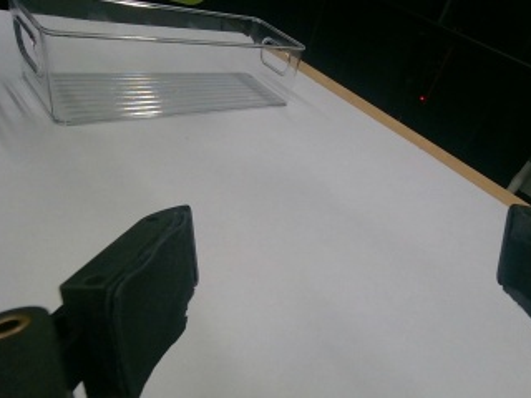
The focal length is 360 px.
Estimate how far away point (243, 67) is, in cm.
39.6
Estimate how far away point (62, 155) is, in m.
0.259
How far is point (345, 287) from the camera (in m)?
0.244
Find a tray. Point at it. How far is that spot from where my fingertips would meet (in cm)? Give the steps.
Where the fingertips would meet: pixel (344, 219), depth ~ 11.2 cm
Tray: pixel (126, 60), depth ~ 29.7 cm
Ahead = object depth - fingertip depth = 29.7 - 11.2 = 18.5 cm
Right of the fingertips ~ -16.6 cm
Down from the fingertips ~ -12.1 cm
Straight-line distance = sqrt(ahead**2 + right**2 + down**2) = sqrt(18.5**2 + (-16.6)**2 + (-12.1)**2) = 27.6 cm
